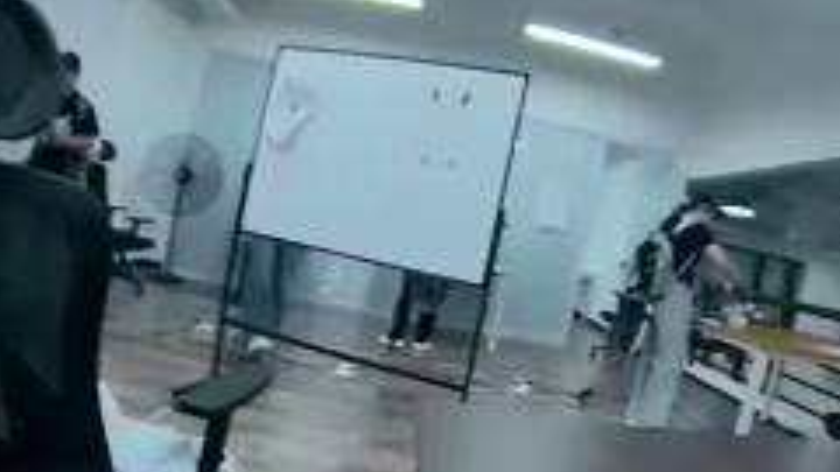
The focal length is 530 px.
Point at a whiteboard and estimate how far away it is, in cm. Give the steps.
Position in the image: (379, 159)
Edges: (360, 255), (404, 60)
Apparent span = √((404 - 360)² + (255 - 60)²) = 200 px
Real span ≈ 85.4 cm
Distance from the camera = focal length × real span / apparent span = 530 × 85.4 / 200 = 226.3 cm
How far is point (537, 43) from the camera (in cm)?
522.0
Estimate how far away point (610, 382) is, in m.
4.129
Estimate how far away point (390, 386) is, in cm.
318.2
